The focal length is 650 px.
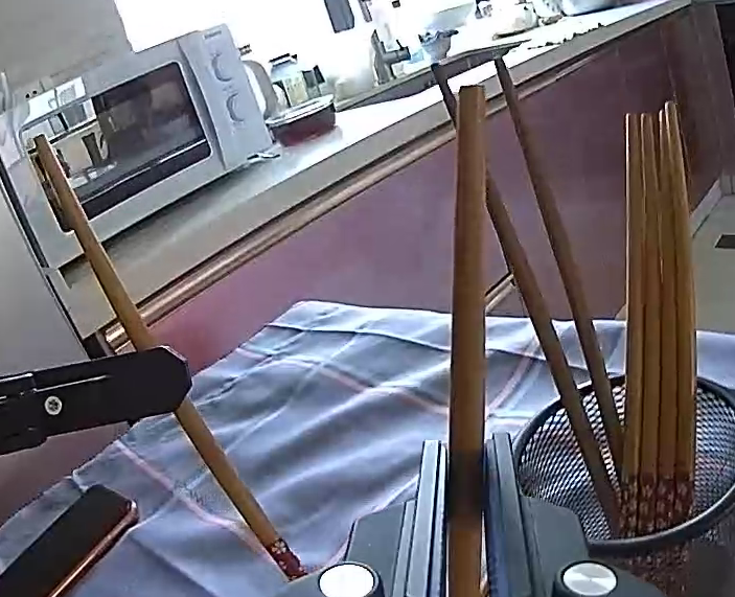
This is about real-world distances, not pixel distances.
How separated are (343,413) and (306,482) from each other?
0.070 metres

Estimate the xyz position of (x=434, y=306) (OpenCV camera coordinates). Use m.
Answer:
(0.114, 0.014, 1.088)

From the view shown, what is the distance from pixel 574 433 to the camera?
0.229m

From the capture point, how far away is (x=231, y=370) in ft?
1.888

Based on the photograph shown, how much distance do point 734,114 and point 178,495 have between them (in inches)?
89.59

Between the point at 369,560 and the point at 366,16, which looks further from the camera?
the point at 366,16

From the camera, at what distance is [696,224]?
79.24 inches

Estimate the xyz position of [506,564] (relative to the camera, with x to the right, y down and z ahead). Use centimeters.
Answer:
(1.9, 3.7, 8.3)

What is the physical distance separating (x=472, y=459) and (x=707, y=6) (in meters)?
2.323

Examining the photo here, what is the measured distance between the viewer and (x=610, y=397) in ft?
0.749

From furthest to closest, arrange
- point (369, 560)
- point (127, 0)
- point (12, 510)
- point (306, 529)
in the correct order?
point (127, 0), point (12, 510), point (306, 529), point (369, 560)

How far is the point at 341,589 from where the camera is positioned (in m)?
0.078

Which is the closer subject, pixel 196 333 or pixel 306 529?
pixel 306 529

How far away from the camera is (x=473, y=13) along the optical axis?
1890 millimetres

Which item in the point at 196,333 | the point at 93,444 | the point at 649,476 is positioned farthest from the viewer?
the point at 196,333

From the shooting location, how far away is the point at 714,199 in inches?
83.16

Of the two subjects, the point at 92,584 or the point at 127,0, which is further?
the point at 127,0

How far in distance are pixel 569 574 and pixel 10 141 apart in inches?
36.73

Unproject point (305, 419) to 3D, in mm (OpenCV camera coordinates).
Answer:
(-46, 89, 467)

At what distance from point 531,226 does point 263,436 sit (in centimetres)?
94.3

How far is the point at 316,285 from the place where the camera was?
917 mm

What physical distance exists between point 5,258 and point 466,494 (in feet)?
1.923

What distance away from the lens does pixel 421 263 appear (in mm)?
1065
